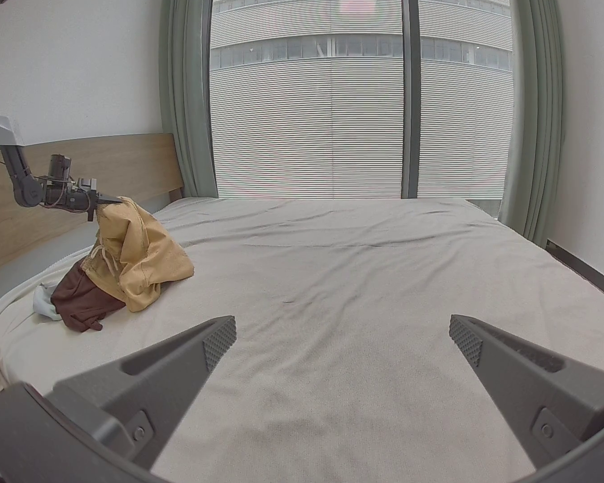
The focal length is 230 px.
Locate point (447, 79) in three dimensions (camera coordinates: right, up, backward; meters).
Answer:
(0.892, 1.001, -1.045)

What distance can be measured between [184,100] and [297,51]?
2.713 ft

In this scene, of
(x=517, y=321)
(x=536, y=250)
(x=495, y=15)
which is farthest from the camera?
(x=495, y=15)

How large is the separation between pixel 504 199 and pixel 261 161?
1.728 meters

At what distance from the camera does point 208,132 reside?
1.485m

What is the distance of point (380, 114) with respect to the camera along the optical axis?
1.322m

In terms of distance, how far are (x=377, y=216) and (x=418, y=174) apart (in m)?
0.533

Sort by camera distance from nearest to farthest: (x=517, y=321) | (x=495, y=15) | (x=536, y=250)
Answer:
(x=517, y=321)
(x=536, y=250)
(x=495, y=15)

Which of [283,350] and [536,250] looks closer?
[283,350]

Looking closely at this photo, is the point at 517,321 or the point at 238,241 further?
the point at 238,241

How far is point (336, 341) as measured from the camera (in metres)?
0.452

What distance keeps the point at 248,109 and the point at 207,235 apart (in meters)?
0.987

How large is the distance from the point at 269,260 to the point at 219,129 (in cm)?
125.8

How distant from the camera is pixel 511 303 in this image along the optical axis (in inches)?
16.64

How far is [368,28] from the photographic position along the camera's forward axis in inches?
42.71

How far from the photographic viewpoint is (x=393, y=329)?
455 mm

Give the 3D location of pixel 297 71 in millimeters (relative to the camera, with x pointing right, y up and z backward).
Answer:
(-69, 1111, -1297)

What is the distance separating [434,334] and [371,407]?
0.660 ft

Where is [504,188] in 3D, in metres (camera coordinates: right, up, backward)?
(1.361, 0.312, -1.173)

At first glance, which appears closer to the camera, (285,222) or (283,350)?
(283,350)

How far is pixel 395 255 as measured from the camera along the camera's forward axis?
0.734 metres

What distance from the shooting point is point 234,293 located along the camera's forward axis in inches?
24.74

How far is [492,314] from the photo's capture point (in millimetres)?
413
